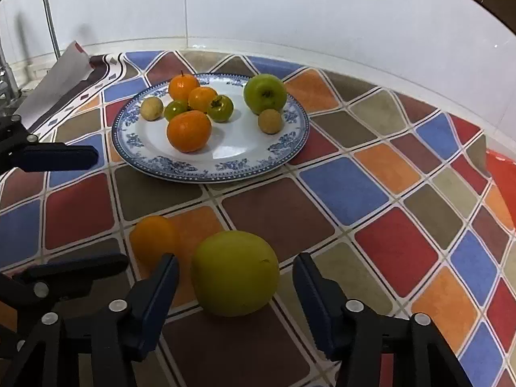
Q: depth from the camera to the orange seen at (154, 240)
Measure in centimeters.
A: around 14.1 centimeters
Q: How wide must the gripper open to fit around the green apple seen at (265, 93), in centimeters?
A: around 4.8 centimeters
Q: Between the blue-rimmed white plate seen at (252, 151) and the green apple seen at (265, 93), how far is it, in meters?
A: around 0.076 meters
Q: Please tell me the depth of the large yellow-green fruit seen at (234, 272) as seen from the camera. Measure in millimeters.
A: around 115 millimeters
